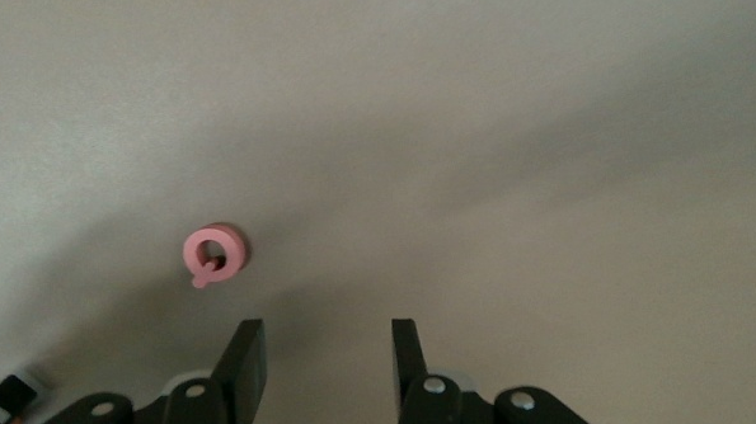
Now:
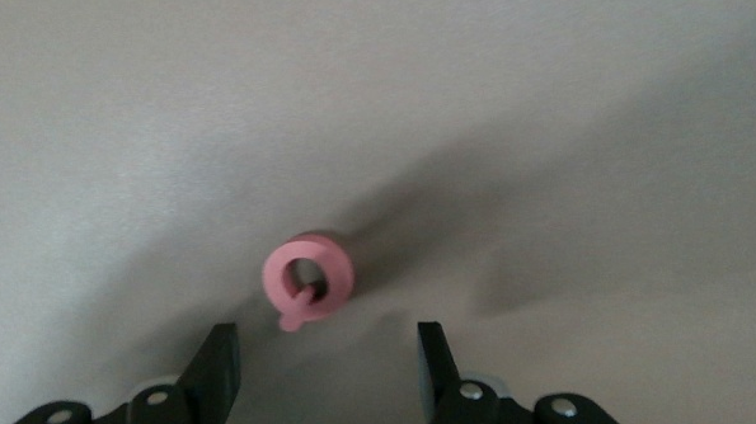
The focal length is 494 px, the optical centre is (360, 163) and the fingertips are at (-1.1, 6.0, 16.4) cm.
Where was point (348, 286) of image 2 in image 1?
[241, 260]
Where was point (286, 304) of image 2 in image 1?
[197, 269]
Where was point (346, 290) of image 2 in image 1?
[239, 262]
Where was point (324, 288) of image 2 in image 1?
[224, 260]
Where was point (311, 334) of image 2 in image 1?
[213, 289]
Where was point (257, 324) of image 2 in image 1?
[176, 281]
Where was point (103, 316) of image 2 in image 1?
[61, 270]
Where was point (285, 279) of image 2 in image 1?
[198, 253]
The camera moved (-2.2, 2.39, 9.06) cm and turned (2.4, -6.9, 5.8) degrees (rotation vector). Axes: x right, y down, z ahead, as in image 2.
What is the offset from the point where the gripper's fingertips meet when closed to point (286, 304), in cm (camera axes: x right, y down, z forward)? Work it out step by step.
Same point in image 1: (197, 269)
Lens distortion: small, but the parallax is too slight for a reliable depth
Depth ≈ 18.3 cm
Right of the camera = (x − centre x) × depth ÷ focal length = (286 − 360) × 18.3 ÷ 494 = -2.7 cm
Down from the camera = (y − centre y) × depth ÷ focal length = (304 − 163) × 18.3 ÷ 494 = 5.2 cm
Offset = (right, down, depth) − fingertips = (-2.7, 5.2, 18.3) − (-1.1, 6.0, 16.4) = (-1.6, -0.8, 1.9) cm
If I closed now, would that point be between the fingertips? no
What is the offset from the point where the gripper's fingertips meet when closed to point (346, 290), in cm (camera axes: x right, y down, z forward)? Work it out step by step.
Same point in image 1: (239, 262)
Lens distortion: small
Corrected for the turn = (239, 262) rotated by (-2.4, 6.9, -5.8) degrees = (311, 290)
Disparity in x = 311 − 346 = -35 px
Pixels from centre = 311 − 360 = -49 px
Depth = (focal length × move right − pixels from centre × move ahead) ÷ disparity = (494 × (-2.2) − (-49) × 9.06) ÷ (-35) = (-1086.8 − (-443.94)) ÷ (-35) = -642.86 ÷ (-35) = 18.4 cm
Right of the camera = (x − centre x) × depth ÷ focal length = (346 − 360) × 18.4 ÷ 494 = -0.5 cm
Down from the camera = (y − centre y) × depth ÷ focal length = (290 − 163) × 18.4 ÷ 494 = 4.7 cm
Offset = (right, down, depth) − fingertips = (-0.5, 4.7, 18.4) − (-1.1, 6.0, 16.4) = (0.6, -1.3, 2.0) cm
If I closed now, would that point be between the fingertips? no
